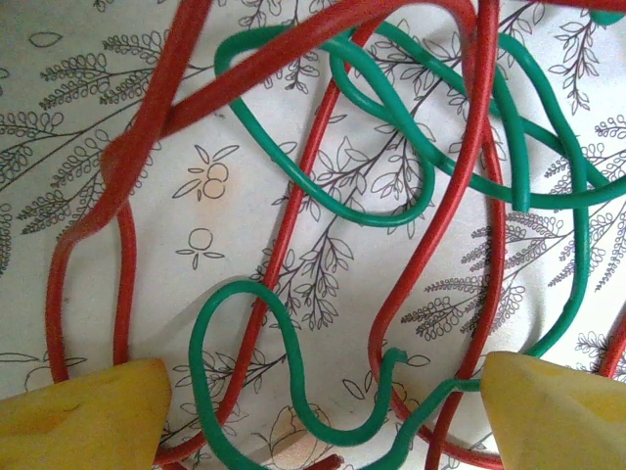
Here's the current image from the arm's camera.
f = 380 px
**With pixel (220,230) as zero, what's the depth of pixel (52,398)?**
approximately -2.1 cm

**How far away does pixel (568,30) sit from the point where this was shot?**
approximately 9.9 cm

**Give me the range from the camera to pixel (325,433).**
approximately 9.7 cm

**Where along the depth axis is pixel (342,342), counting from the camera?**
approximately 9.9 cm

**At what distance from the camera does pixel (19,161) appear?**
approximately 8.9 cm

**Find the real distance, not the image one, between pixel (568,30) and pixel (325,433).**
approximately 12.2 cm

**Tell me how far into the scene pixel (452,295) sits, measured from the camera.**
approximately 10.1 cm

